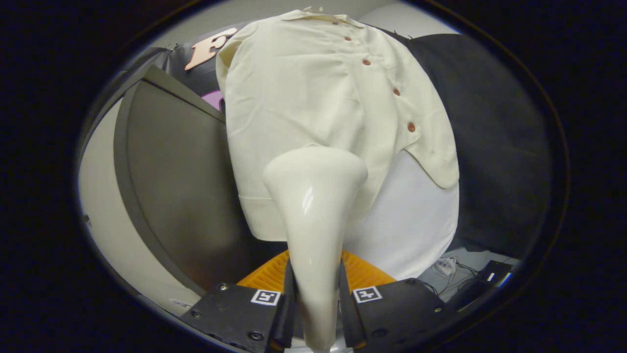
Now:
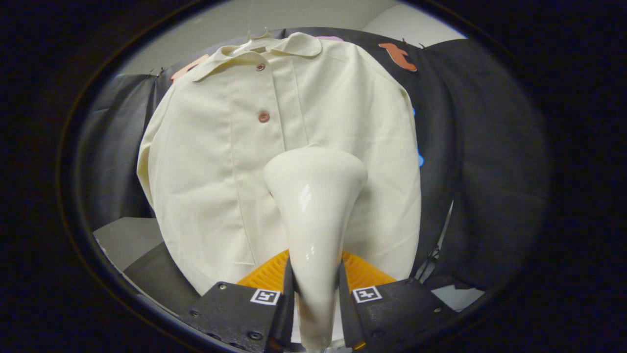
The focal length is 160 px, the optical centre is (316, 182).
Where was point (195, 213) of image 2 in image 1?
[301, 73]
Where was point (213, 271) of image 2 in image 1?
[311, 124]
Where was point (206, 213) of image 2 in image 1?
[315, 73]
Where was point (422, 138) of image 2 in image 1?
hidden
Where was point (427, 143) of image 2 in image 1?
hidden
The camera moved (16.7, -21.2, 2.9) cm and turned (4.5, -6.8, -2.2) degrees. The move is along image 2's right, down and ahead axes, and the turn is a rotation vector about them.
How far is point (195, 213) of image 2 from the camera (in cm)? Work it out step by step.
Same point in image 1: (301, 73)
Lens distortion: too large to triangulate
Estimated depth ≈ 16.4 cm
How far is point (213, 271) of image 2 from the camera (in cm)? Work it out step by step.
Same point in image 1: (311, 124)
Lens distortion: too large to triangulate
Estimated depth ≈ 15.9 cm
